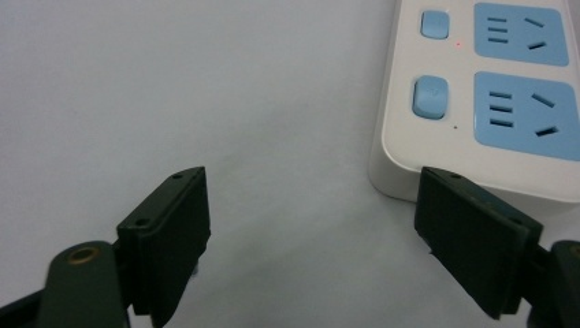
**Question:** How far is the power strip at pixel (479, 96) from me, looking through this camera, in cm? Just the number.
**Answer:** 11.1

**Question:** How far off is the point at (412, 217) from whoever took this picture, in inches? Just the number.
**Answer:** 4.8

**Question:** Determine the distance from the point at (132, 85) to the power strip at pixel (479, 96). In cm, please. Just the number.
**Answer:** 17.0

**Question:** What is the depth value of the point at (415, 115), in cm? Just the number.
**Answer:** 11.0

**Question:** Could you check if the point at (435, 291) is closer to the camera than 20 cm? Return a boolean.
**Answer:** True

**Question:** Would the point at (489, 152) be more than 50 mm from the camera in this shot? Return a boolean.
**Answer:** True

